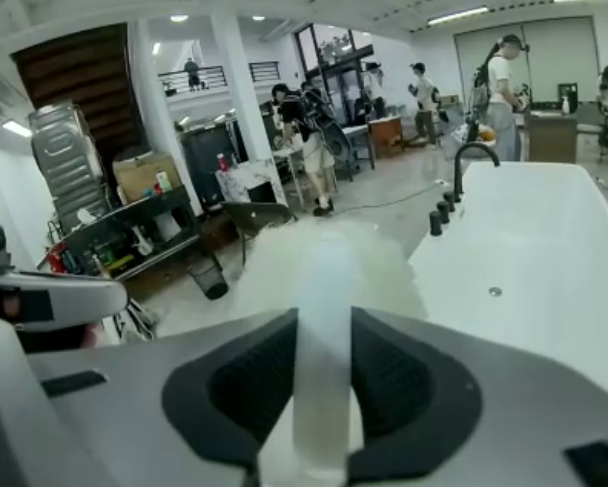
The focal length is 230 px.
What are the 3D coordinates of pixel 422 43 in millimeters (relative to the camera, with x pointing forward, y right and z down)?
(3982, 2952, -4899)

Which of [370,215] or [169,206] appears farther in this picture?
[370,215]

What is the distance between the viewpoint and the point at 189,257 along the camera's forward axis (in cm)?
252.1

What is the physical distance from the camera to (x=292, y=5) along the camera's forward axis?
7.293 ft

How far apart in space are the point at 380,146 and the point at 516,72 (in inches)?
142.61

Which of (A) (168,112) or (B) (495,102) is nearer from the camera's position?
(B) (495,102)

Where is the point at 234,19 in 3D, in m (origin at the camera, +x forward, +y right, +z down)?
(1.842, -0.877, -2.474)

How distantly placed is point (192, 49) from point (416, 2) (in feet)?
24.41

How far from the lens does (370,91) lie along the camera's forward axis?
487.7cm

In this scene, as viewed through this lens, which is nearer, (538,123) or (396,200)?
(538,123)

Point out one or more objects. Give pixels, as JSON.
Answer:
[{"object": "white freestanding bathtub", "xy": [550, 255]}]

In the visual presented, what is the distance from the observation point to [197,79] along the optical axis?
650.8cm

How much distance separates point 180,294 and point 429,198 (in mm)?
2588

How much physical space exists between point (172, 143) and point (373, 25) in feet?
14.95

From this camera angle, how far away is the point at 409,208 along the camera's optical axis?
216.9 centimetres

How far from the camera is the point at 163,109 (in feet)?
6.42

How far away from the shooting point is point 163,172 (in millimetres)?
1915

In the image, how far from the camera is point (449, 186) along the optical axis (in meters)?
2.29
